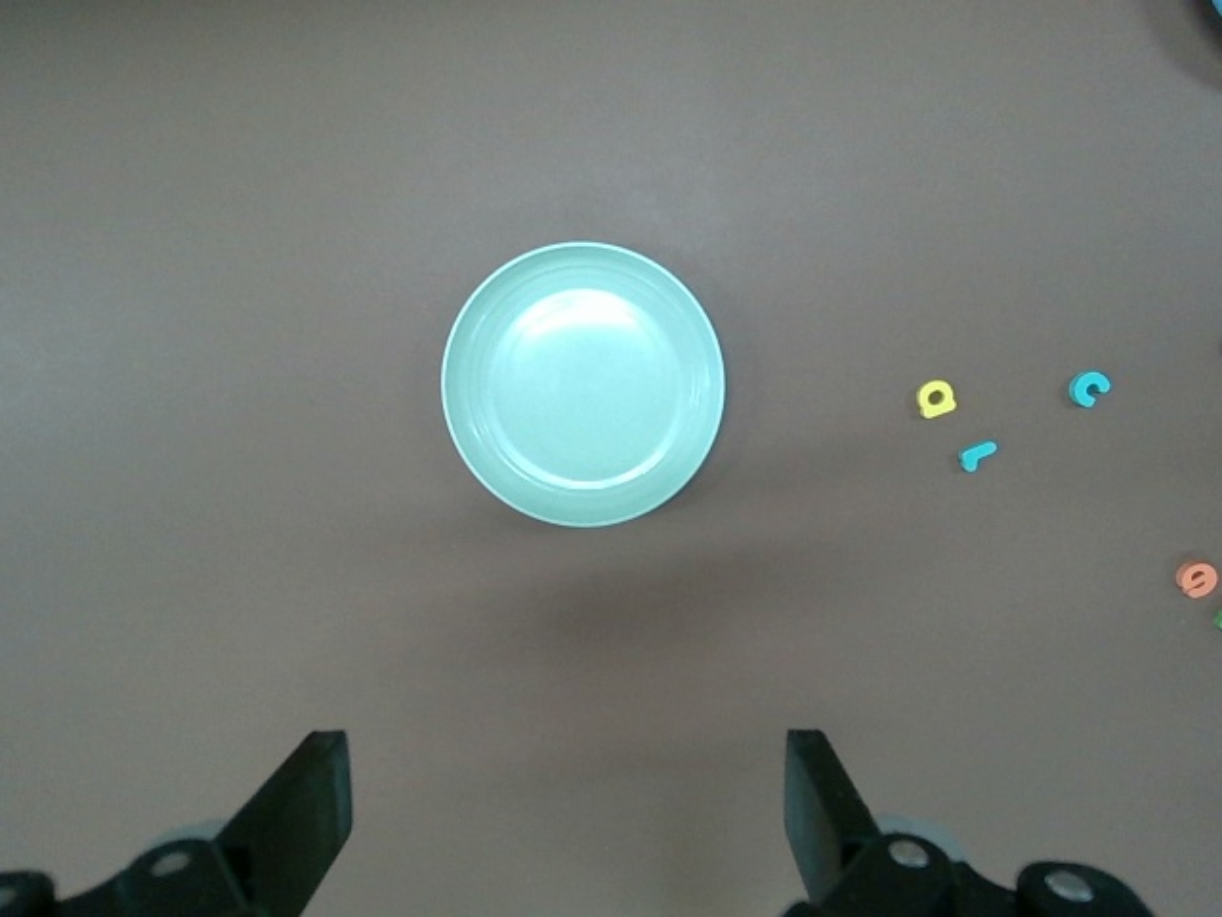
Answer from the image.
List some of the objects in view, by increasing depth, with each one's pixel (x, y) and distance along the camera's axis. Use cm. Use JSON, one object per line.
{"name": "blue plastic letter", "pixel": [1083, 390], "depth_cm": 53.0}
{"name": "turquoise plate", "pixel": [583, 383], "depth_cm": 53.5}
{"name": "yellow plastic letter", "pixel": [934, 398], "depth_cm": 53.6}
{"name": "blue plastic letter", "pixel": [970, 457], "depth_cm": 54.0}

